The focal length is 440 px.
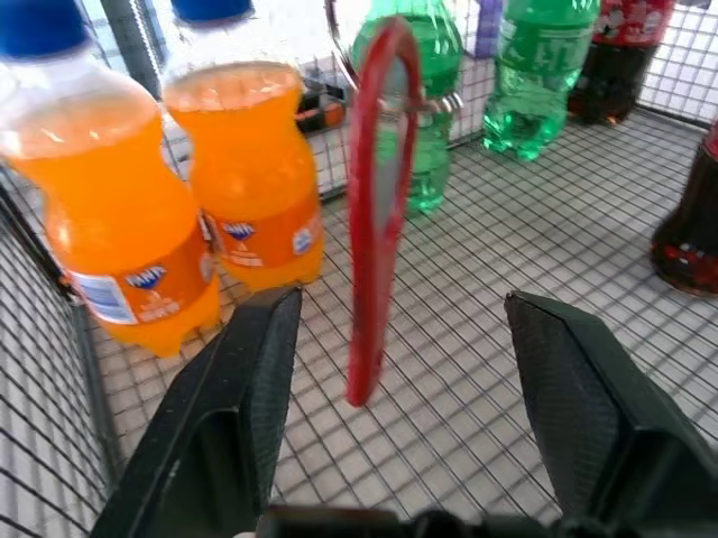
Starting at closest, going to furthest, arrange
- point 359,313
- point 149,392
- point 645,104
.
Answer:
1. point 359,313
2. point 149,392
3. point 645,104

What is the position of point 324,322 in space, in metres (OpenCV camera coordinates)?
(-0.018, 0.027, 0.233)

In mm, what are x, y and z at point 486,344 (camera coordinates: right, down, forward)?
(63, 37, 218)

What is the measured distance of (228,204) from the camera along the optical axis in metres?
0.192

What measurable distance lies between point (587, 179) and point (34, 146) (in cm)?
32.3

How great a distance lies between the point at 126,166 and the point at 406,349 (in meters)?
0.146

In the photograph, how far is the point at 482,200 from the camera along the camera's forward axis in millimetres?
308

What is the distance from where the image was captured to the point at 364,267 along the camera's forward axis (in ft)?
0.252

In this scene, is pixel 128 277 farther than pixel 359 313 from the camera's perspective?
Yes

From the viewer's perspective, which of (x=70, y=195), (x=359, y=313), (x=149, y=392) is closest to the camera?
(x=359, y=313)

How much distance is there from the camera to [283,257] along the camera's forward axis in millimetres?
219

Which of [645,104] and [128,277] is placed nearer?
[128,277]

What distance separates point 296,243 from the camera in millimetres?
219

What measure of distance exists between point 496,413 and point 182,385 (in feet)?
0.523

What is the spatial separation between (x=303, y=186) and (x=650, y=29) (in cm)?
30.4

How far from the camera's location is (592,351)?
0.228ft

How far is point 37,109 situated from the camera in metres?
0.142

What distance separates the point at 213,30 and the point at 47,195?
86 mm

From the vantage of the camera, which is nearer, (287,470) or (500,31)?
(287,470)

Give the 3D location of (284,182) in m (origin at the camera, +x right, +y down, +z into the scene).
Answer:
(-0.033, -0.039, 0.195)

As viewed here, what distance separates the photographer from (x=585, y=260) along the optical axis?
25.8cm

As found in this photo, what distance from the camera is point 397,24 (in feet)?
0.258

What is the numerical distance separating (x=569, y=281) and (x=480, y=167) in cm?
12.7
